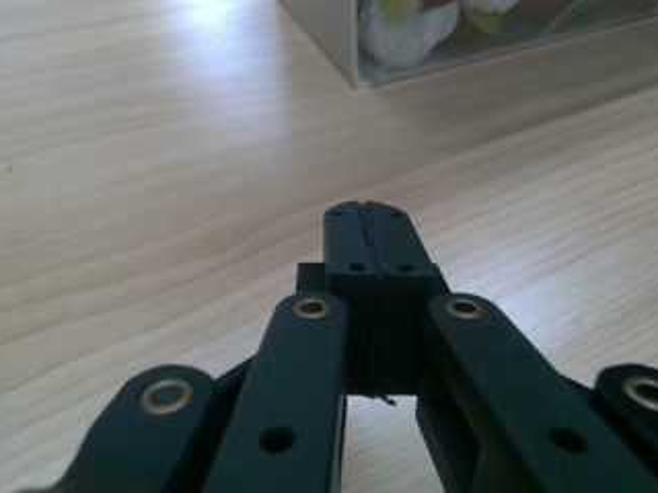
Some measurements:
### what is distance of the point at column 342, row 40 to the camera
Measure in m. No need to be exact. Format: JSON
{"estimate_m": 0.25}

### what is distance of the point at column 75, row 130 to the camera
Measure in m. No need to be exact. Format: JSON
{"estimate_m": 0.22}

### what is distance of the point at column 13, row 183 to the camera
Measure in m. No need to be exact. Format: JSON
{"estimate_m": 0.20}

### what is distance of the point at column 144, row 473 to the camera
Measure in m. No need to be exact. Format: JSON
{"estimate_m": 0.05}

### what is distance of the point at column 395, row 381 to the camera
Measure in m. No need to be exact. Format: JSON
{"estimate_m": 0.09}

